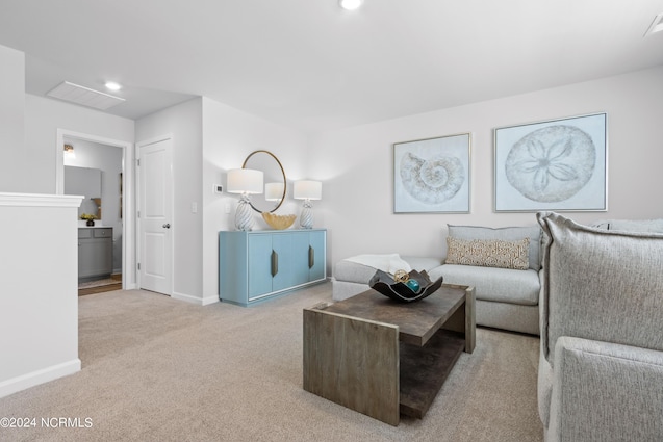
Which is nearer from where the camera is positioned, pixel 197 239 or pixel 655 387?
pixel 655 387

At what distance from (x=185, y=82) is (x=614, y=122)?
4078 millimetres

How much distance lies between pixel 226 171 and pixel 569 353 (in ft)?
11.4

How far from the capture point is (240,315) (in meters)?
2.93

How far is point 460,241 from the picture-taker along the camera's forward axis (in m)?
3.16

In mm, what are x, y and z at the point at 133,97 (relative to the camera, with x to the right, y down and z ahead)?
(-2159, -1352, 3363)

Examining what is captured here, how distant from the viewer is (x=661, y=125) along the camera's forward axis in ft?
8.89

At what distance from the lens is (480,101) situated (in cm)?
348

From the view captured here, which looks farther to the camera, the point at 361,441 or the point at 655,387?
the point at 361,441

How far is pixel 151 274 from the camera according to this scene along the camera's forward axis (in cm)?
395

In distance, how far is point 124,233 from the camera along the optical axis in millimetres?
4048

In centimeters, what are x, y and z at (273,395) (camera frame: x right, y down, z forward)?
(-30, 89, 157)

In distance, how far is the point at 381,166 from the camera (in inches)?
164

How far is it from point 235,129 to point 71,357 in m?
2.71

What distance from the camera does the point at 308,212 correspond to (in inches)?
170

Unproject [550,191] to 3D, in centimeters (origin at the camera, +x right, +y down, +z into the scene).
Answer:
(223, -30, 313)

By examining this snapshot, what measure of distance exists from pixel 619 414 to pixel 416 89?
3.07 m

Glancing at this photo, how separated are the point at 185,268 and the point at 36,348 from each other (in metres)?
1.81

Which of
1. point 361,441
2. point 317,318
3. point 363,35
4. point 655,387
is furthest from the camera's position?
point 363,35

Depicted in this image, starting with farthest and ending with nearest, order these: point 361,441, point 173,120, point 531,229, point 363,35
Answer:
point 173,120, point 531,229, point 363,35, point 361,441

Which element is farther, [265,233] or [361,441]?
[265,233]

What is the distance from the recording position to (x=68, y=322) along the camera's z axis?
71.4 inches

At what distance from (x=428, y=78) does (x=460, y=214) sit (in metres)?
1.58
